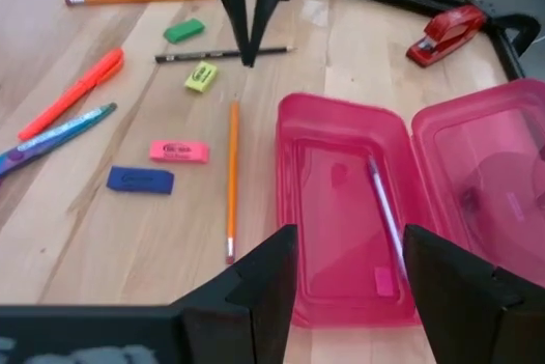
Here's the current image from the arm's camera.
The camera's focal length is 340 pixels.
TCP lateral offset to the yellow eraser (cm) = left by 13.7
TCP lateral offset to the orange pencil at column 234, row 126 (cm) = left by 9.7
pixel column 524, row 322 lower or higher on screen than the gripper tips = lower
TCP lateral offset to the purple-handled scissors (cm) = left by 25.0
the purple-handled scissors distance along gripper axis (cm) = 16.0
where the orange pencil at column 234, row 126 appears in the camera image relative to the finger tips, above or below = above
